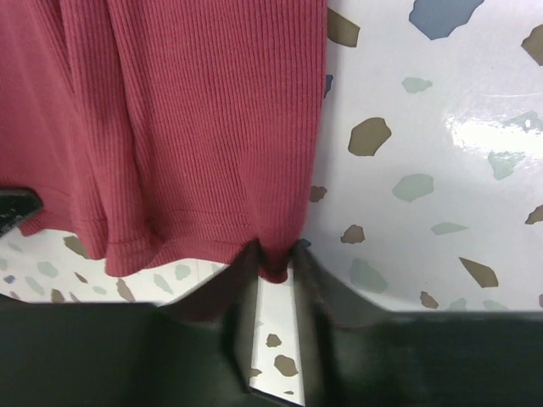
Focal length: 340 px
> which is deeper the spot at pixel (138, 163) or the spot at pixel (448, 142)
1. the spot at pixel (138, 163)
2. the spot at pixel (448, 142)
1
> which is deeper the spot at pixel (152, 271) or the spot at pixel (375, 217)
1. the spot at pixel (375, 217)
2. the spot at pixel (152, 271)
2
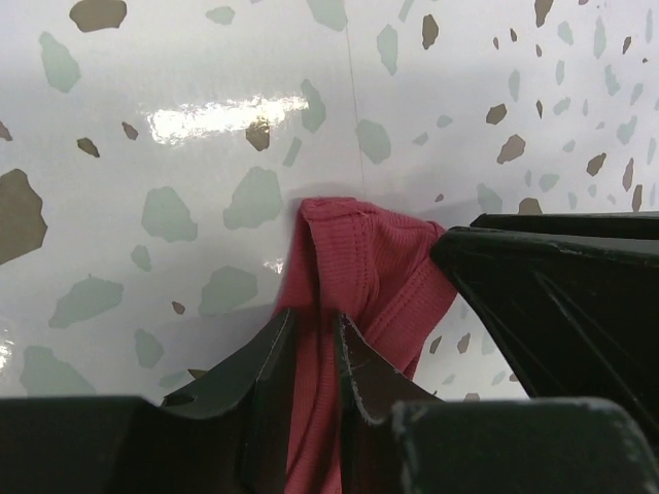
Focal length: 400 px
> which is deeper the spot at pixel (644, 216) or the spot at pixel (402, 92)
1. the spot at pixel (402, 92)
2. the spot at pixel (644, 216)
1
> which is deeper the spot at pixel (399, 387) or the spot at pixel (454, 169)
1. the spot at pixel (454, 169)
2. the spot at pixel (399, 387)
1
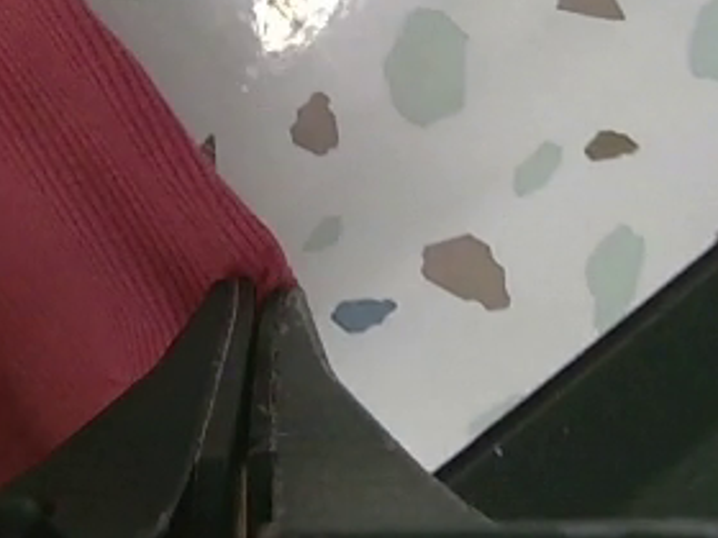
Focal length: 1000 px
> which is deeper the spot at pixel (211, 447) or the spot at pixel (588, 3)
1. the spot at pixel (211, 447)
2. the spot at pixel (588, 3)
2
> which is deeper the spot at pixel (275, 147) or the spot at pixel (444, 380)
1. the spot at pixel (444, 380)
2. the spot at pixel (275, 147)
1
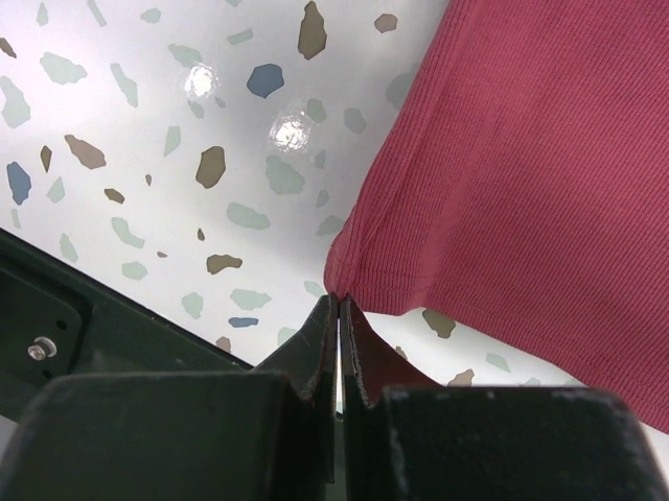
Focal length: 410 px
> which is deeper the spot at pixel (207, 43) or the spot at pixel (162, 352)
1. the spot at pixel (162, 352)
2. the spot at pixel (207, 43)
1
> which is deeper the spot at pixel (303, 162) or the spot at pixel (94, 360)
1. the spot at pixel (303, 162)
2. the spot at pixel (94, 360)
2
